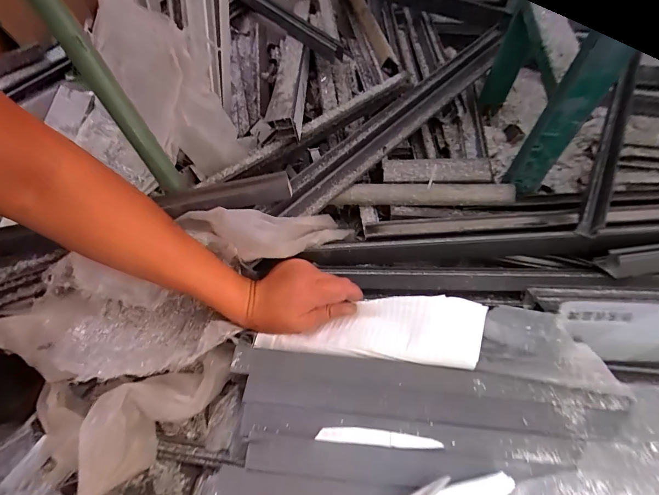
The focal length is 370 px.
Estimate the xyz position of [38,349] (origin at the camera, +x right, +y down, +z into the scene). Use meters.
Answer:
(-0.312, 0.109, 0.396)

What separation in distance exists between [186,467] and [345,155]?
0.397m

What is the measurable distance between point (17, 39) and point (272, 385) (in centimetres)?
64.8

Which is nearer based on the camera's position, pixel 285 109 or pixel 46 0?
pixel 46 0

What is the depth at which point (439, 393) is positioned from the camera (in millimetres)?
326

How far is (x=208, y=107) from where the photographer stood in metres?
0.452

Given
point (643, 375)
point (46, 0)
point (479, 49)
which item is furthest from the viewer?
point (479, 49)

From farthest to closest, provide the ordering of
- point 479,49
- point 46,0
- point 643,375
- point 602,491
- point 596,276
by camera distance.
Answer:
point 479,49, point 596,276, point 643,375, point 46,0, point 602,491

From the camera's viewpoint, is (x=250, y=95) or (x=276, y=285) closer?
(x=276, y=285)

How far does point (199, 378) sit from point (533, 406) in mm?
327

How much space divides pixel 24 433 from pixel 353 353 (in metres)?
0.318

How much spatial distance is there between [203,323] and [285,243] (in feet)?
0.418

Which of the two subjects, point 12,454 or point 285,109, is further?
point 285,109

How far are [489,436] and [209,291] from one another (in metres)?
0.284

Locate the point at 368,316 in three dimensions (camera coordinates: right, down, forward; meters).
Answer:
(0.041, 0.072, 0.384)

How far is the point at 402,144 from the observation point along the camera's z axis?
531 millimetres

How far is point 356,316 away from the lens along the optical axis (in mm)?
388

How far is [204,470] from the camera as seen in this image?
1.199 feet

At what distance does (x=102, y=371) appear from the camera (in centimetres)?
35.5

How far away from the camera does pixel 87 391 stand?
41.4 centimetres

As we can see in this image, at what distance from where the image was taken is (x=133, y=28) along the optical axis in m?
0.412

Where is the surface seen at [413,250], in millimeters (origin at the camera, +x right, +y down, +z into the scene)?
(100, 4, 439)

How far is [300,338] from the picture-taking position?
38.6 centimetres
